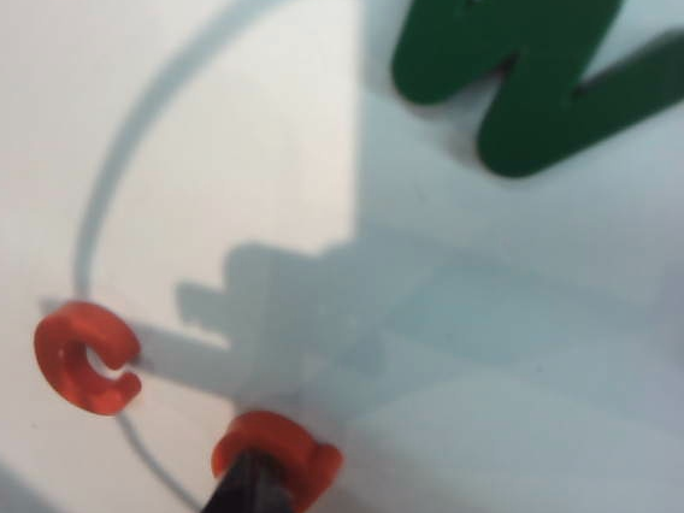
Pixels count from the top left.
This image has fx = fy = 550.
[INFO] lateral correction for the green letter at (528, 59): right
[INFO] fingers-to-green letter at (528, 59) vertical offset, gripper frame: 6.9 cm up
